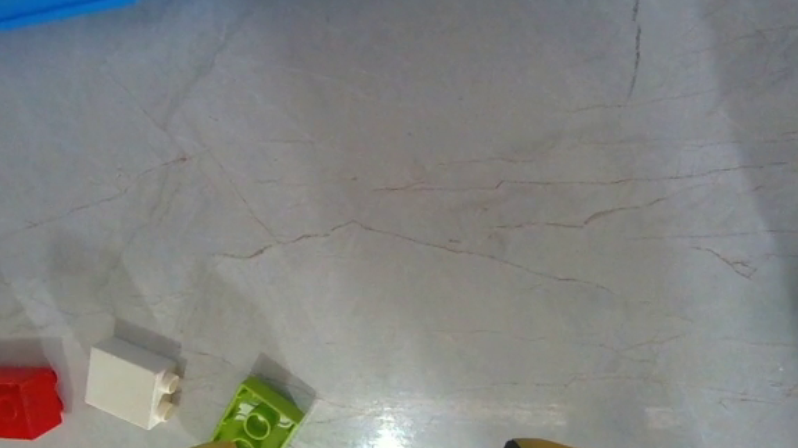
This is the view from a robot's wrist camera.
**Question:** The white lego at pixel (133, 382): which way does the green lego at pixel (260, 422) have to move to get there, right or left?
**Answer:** Left.

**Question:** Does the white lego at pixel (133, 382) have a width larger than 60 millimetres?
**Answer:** No.

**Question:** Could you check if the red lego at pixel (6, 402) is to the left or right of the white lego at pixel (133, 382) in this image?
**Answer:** Left.

